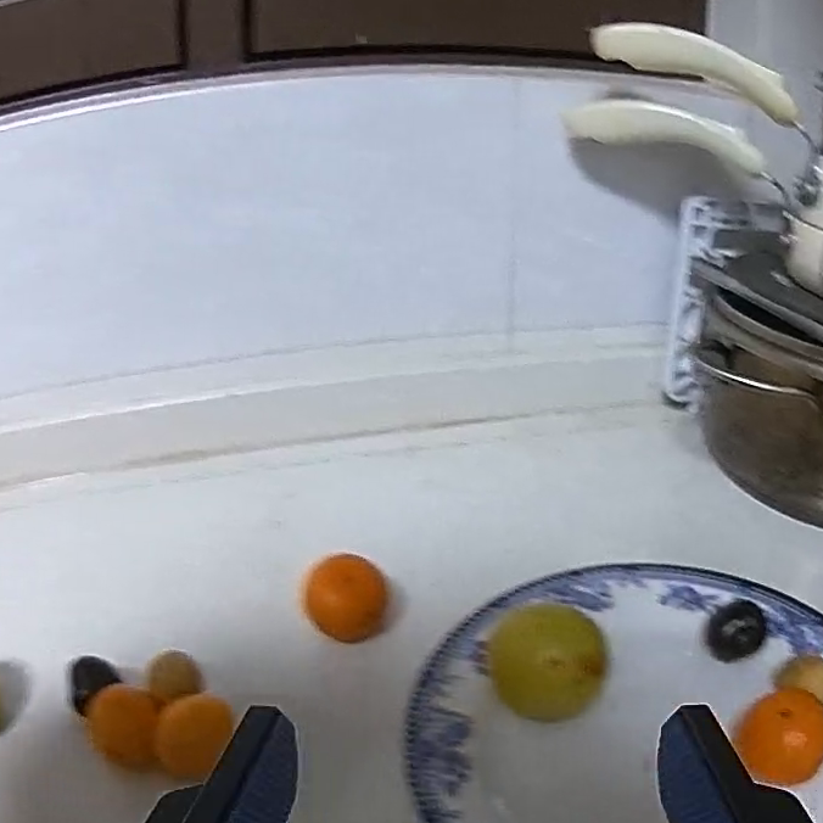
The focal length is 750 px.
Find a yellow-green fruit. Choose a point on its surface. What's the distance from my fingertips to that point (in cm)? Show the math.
Where the fingertips would meet: pixel (486, 723), depth: about 12.9 cm
Yellow-green fruit: pixel (543, 655), depth: about 27.9 cm
Ahead = object depth - fingertip depth = 27.9 - 12.9 = 15.0 cm
Right of the fingertips: about 2.3 cm
Down from the fingertips: about 1.6 cm
Distance = sqrt(ahead^2 + right^2 + down^2) = sqrt(15.0^2 + 2.3^2 + 1.6^2) = 15.3 cm
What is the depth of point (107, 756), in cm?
26.3
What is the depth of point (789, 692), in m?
0.271
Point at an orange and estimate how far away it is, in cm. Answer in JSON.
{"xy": [787, 726], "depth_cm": 26.0}
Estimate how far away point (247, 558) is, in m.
0.394
